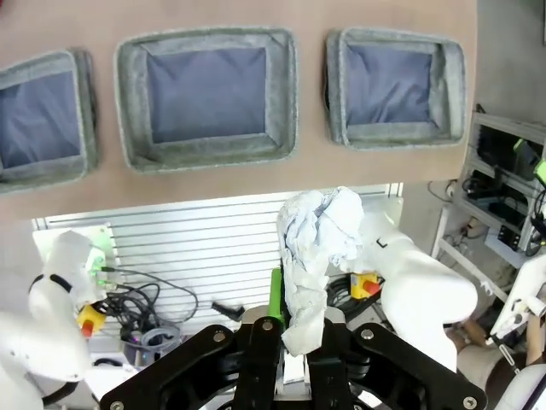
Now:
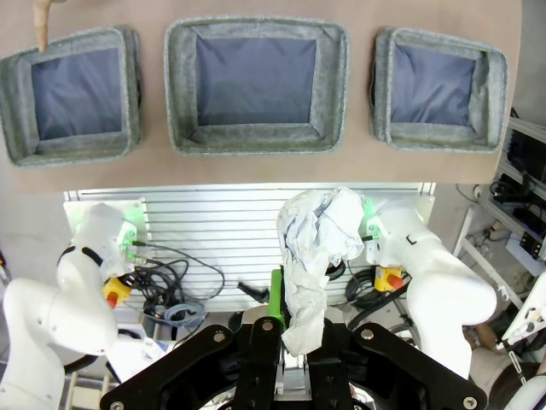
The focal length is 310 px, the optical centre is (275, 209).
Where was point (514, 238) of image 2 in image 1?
[492, 233]
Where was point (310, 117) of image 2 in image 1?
[266, 126]
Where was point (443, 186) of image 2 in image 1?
[412, 187]
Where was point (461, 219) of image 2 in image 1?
[436, 220]
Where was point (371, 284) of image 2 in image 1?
[347, 293]
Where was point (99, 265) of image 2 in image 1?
[68, 291]
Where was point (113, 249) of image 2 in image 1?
[83, 276]
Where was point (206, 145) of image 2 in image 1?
[163, 162]
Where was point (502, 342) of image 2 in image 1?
[491, 337]
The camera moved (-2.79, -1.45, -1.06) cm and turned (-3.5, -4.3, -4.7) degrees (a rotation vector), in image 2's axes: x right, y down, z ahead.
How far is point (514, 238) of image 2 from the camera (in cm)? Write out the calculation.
Match in image 1: (492, 233)
Lens distortion: too large to triangulate
Depth by eye ≈ 197.9 cm
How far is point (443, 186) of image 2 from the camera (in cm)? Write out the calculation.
Match in image 1: (412, 187)
Lens distortion: too large to triangulate
Depth by eye ≈ 175.3 cm
